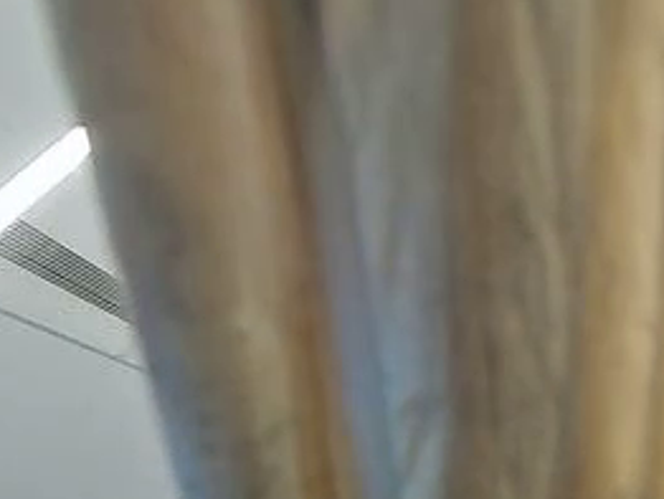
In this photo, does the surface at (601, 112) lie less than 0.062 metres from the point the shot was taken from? Yes
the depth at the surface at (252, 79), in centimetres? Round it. ~4 centimetres
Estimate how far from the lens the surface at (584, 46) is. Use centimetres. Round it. ~4 centimetres
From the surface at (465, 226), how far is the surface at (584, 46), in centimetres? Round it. ~1 centimetre
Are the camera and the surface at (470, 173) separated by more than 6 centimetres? No
